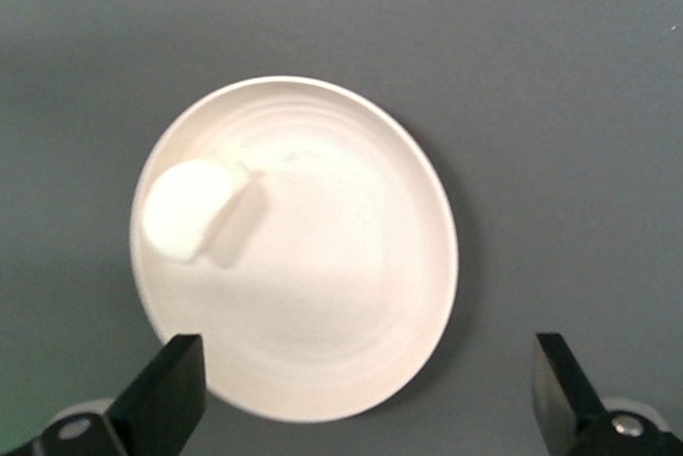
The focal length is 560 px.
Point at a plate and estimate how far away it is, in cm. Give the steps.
Location: (319, 291)
Endpoints: (175, 120), (414, 372)
Size in the image = √((414 − 175)² + (372 − 120)²) = 347 px
Physical size ≈ 19.6 cm
Depth = focal length × physical size / size in the image = 560 × 19.6 / 347 = 31.6 cm
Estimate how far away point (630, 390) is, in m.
0.30
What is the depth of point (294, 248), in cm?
33.6
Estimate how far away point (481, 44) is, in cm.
30.8
